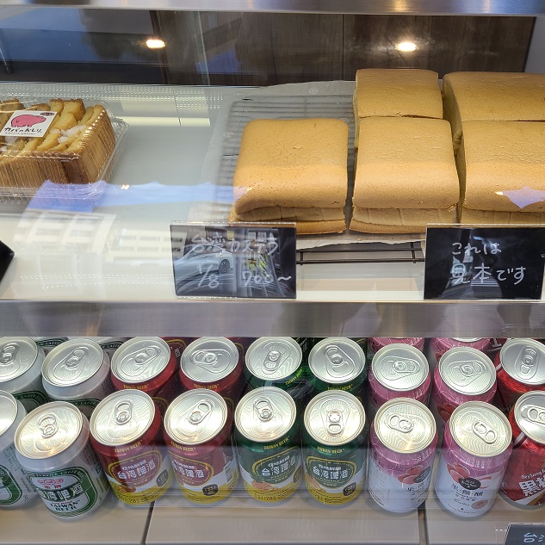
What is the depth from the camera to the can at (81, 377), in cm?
70.2
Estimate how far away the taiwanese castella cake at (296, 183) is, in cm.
59.8
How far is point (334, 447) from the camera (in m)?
0.626
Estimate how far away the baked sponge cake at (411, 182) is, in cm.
61.0
